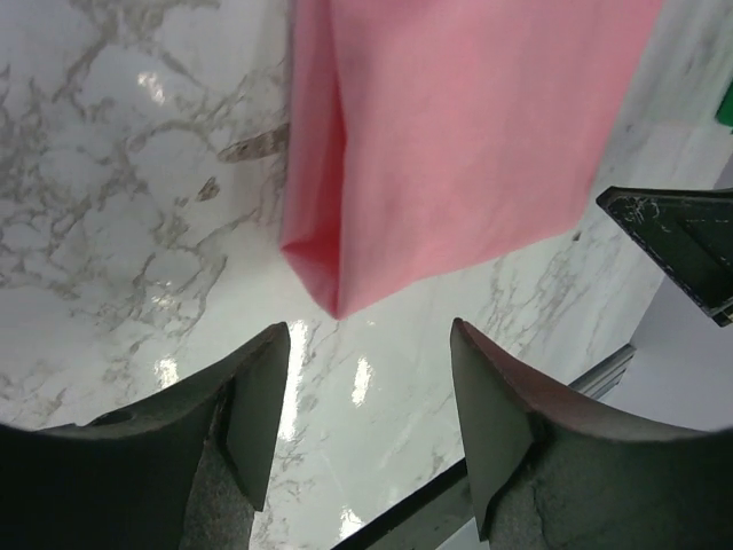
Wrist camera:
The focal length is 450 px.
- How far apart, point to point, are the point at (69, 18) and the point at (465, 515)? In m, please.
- 0.565 meters
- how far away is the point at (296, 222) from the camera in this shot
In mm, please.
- 165 millimeters
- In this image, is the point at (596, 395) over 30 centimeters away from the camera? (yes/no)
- yes
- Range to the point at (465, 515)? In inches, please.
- 20.5 inches
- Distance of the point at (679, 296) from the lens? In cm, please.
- 67.4 centimeters
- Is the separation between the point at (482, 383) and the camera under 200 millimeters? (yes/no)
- yes
